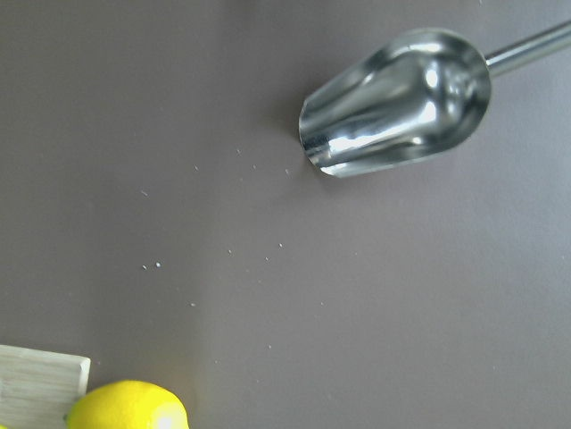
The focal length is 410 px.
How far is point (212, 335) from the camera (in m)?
0.351
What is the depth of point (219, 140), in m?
0.347
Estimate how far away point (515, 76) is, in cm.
36.5
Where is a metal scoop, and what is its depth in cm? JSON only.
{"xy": [396, 102], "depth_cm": 32.7}
